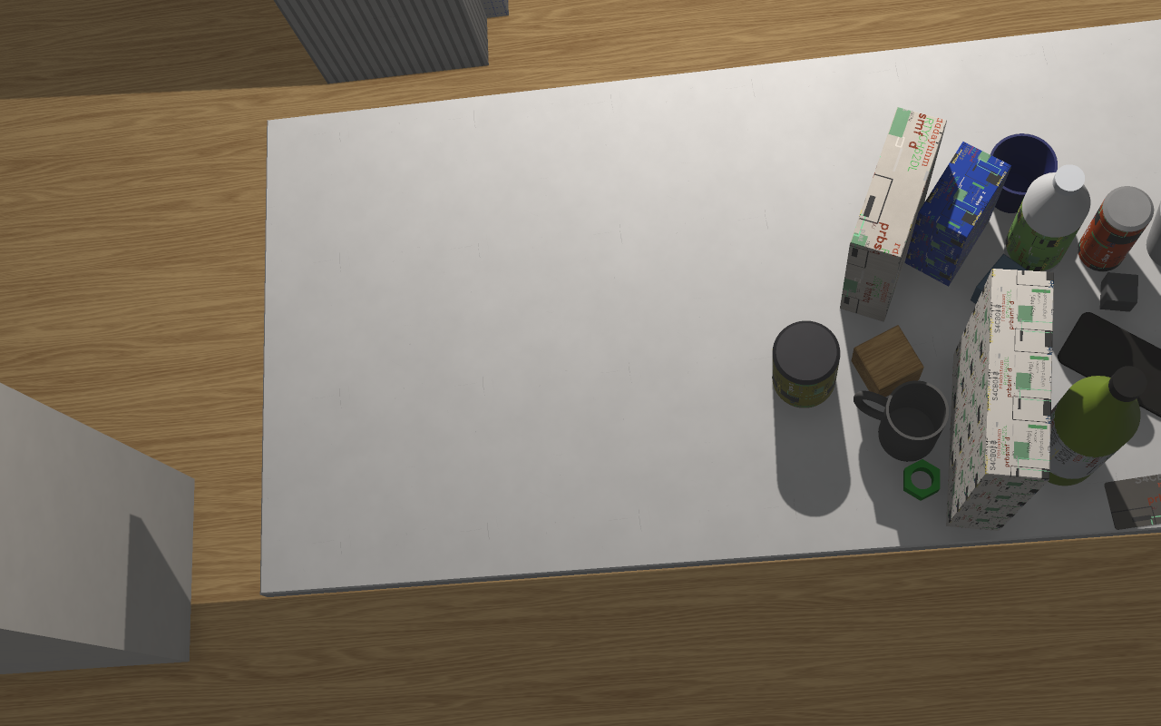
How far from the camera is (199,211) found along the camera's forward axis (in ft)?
9.299

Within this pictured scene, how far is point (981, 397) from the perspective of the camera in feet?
4.306

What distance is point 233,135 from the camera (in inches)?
113.17

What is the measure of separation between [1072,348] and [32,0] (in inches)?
96.77

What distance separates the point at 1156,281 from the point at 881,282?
0.351 meters

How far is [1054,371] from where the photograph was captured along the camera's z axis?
1561 mm

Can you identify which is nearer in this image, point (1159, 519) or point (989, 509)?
point (989, 509)

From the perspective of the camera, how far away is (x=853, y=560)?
245.7cm

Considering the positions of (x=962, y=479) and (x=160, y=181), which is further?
(x=160, y=181)

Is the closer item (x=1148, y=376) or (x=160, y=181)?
(x=1148, y=376)

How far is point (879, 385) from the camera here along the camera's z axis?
152.6 cm

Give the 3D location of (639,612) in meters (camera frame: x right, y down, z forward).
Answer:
(0.109, 0.455, 2.482)

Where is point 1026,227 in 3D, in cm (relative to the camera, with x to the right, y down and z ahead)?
(49.1, -14.9, 149.7)

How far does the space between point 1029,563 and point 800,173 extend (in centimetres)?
108.6

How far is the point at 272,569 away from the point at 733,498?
55.3 centimetres

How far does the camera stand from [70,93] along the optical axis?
2.958 metres

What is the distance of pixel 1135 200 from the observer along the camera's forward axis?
1467mm
